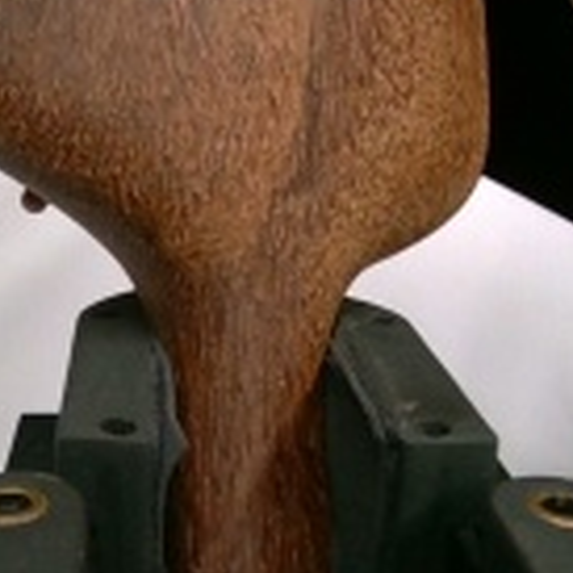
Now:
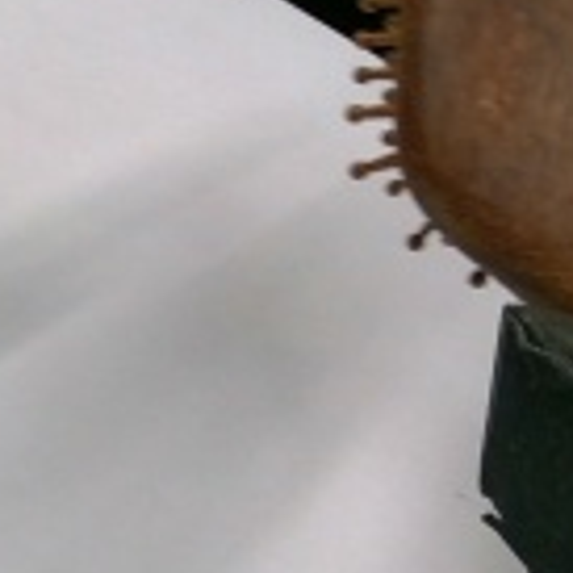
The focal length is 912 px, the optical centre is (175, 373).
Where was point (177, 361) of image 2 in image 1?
out of view
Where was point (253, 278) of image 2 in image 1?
[26, 249]
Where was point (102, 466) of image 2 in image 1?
out of view
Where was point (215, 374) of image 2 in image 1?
out of view
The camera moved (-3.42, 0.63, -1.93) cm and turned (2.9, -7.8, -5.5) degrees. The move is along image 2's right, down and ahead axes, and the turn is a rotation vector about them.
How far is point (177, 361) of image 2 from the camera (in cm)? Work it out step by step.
Same point in image 1: out of view, so can't triangulate
Estimated depth: about 30.0 cm
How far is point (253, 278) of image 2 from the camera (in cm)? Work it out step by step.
Same point in image 1: (26, 249)
Lens distortion: small
With the camera's turn undone = (26, 249) rotated by (-2.9, 7.8, 5.5) degrees = (162, 289)
Shift in x = 162 - 253 = -91 px
Pixels from centre = 162 - 175 = -13 px
Depth = (focal length * move right - pixels from centre * move ahead) / shift = (912 * (-3.42) - (-13) * (-1.93)) / (-91) = (-3119.04 - 25.09) / (-91) = -3144.13 / (-91) = 34.6 cm
